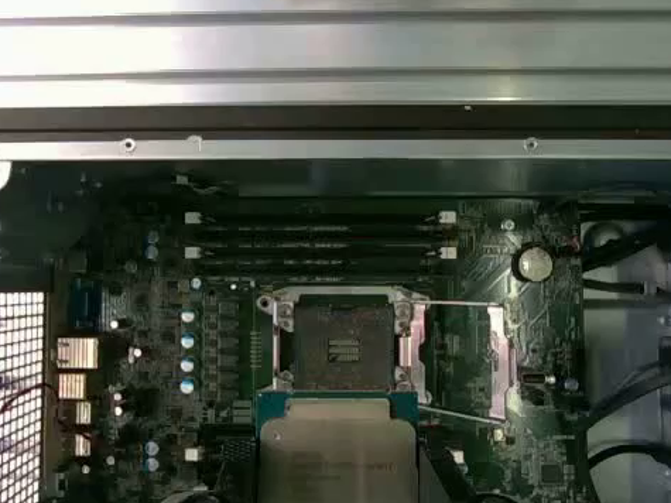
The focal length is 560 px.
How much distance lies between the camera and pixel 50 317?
297 mm

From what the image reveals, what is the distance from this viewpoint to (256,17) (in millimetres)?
363

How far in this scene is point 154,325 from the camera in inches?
13.03

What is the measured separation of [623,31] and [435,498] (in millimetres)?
353

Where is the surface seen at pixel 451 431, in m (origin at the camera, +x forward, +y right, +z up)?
(0.335, 0.068, -0.106)

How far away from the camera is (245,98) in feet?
1.18

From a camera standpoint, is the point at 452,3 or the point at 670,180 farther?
the point at 452,3

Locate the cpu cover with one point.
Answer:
[493,365]

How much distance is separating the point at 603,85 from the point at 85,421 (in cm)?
38.0

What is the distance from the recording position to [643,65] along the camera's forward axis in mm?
369

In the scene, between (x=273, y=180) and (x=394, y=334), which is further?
(x=394, y=334)

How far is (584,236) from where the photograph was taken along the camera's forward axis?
0.36 meters

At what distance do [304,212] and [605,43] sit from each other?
0.745ft

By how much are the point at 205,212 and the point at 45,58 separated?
0.16 m

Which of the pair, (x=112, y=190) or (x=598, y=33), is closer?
(x=112, y=190)

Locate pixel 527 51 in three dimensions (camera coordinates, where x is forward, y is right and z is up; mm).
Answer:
(369, 125, 130)

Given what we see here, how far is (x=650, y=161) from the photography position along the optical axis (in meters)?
0.20

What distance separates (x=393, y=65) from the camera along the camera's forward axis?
366 millimetres
